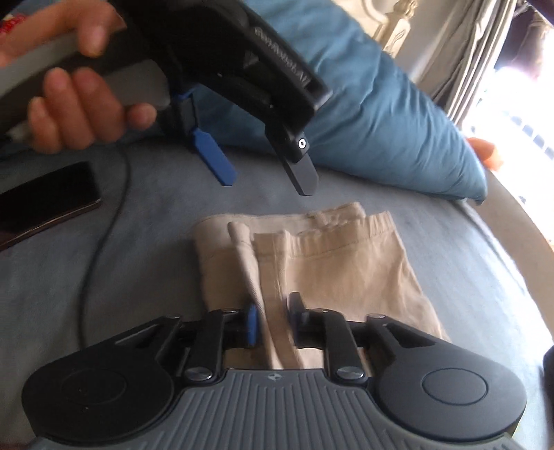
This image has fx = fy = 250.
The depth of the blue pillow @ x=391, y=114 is 339 mm.
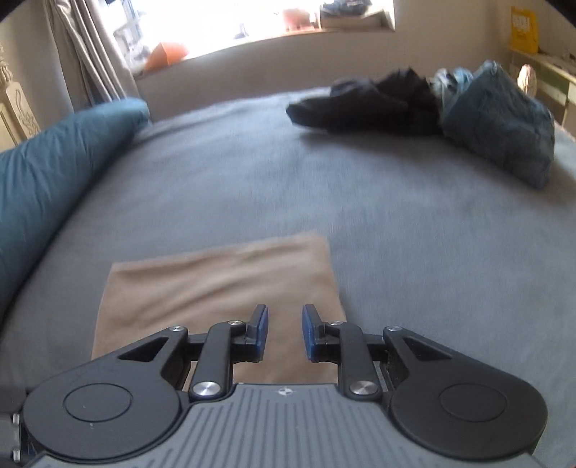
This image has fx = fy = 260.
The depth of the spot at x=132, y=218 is 394 mm.
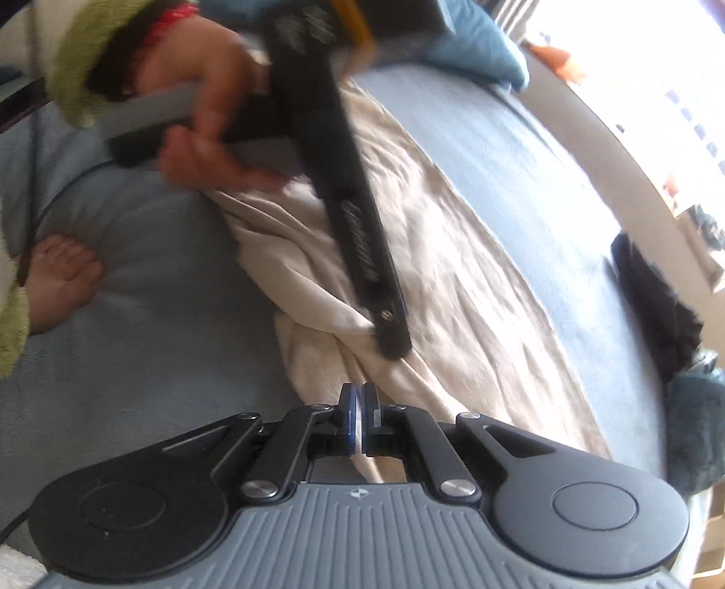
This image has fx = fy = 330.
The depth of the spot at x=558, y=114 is 1119 mm.
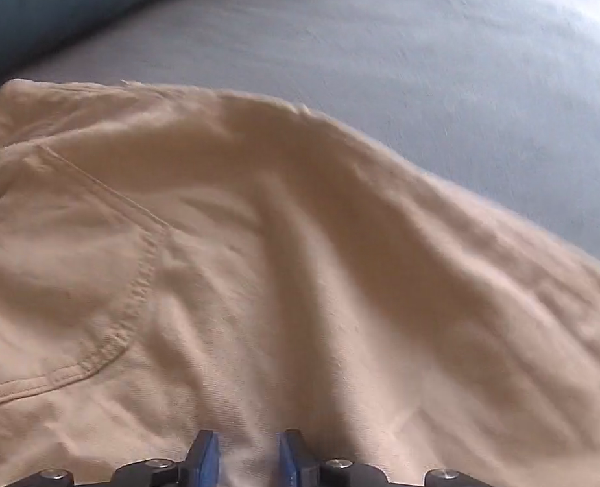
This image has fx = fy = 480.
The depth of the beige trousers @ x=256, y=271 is 179 mm.
